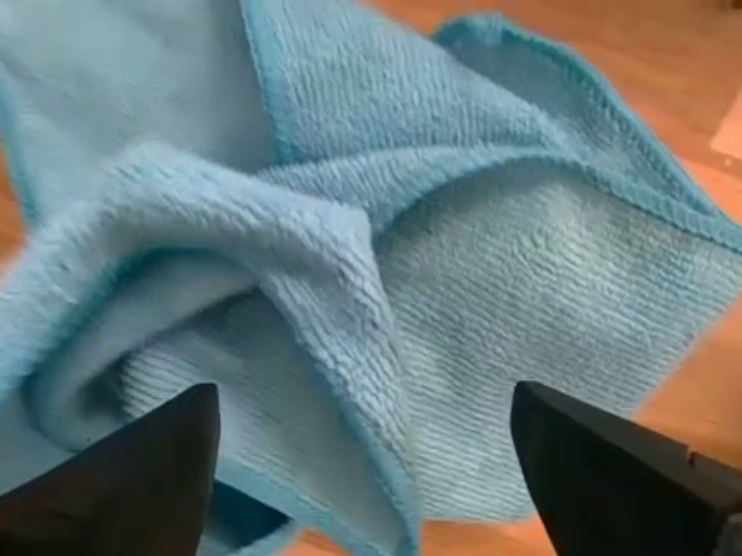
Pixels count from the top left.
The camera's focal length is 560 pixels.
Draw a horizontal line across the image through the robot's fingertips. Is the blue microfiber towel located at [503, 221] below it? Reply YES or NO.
NO

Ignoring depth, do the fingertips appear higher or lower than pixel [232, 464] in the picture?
higher

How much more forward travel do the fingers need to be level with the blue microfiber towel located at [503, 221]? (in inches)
~2 in

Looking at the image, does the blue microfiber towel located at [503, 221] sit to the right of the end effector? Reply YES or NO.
YES

